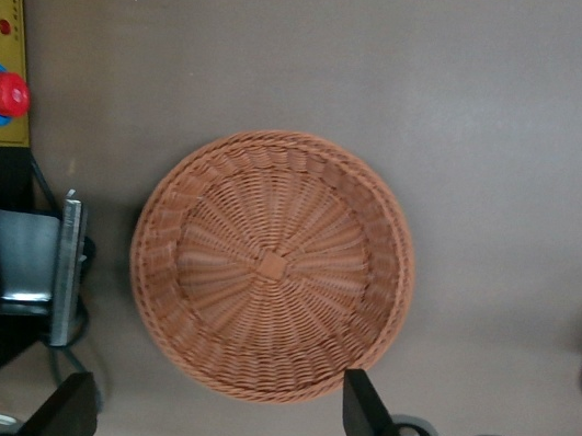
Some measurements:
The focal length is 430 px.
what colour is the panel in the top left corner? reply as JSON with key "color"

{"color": "yellow"}

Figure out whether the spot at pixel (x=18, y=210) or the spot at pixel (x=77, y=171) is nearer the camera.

spot at pixel (x=18, y=210)

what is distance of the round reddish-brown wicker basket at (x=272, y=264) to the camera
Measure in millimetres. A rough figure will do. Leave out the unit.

473

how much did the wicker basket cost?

can't tell from the photo

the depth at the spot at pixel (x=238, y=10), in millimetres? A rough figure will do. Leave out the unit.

451

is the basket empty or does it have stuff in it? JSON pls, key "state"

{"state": "empty"}

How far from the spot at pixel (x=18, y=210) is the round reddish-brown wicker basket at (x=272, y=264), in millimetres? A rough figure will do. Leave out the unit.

263

